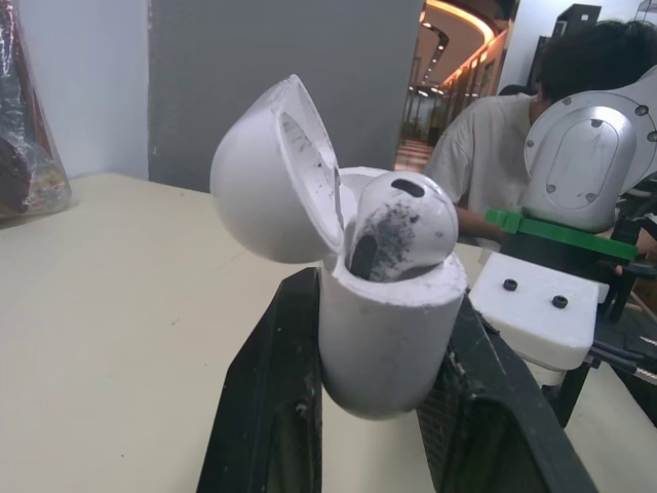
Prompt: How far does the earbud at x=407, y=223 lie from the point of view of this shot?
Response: 5.8 cm

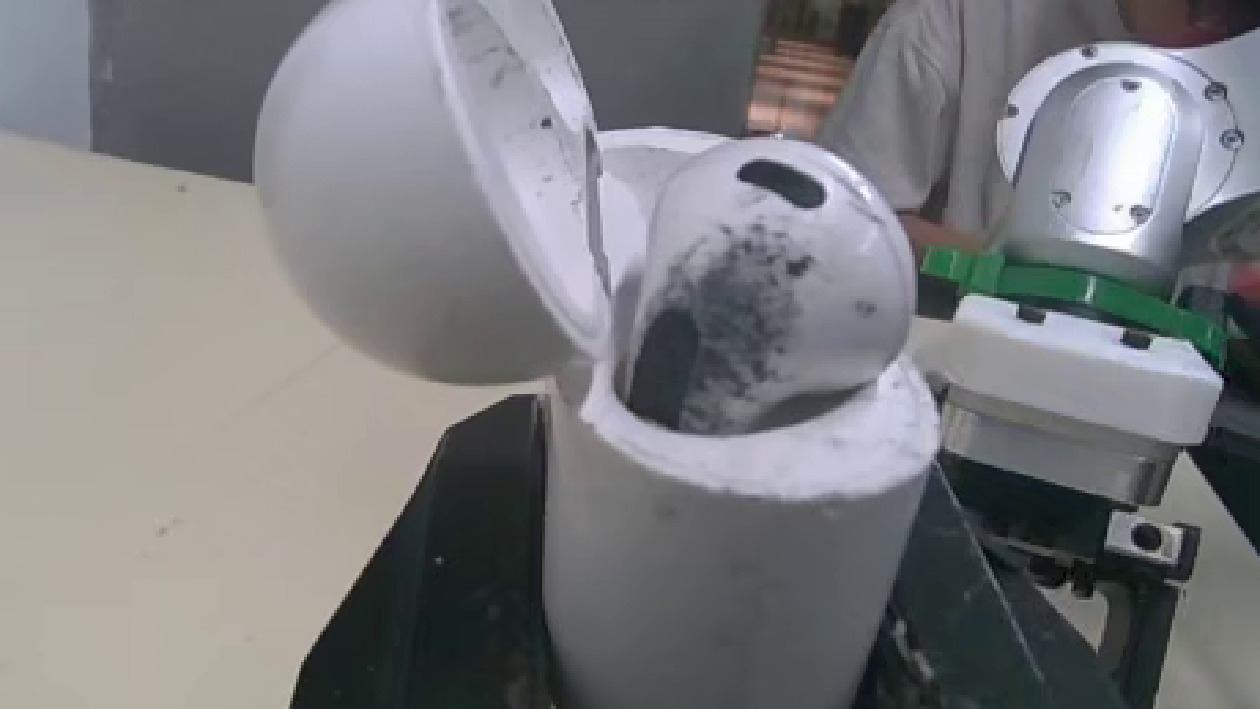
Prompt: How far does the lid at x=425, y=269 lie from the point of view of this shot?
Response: 5.9 cm

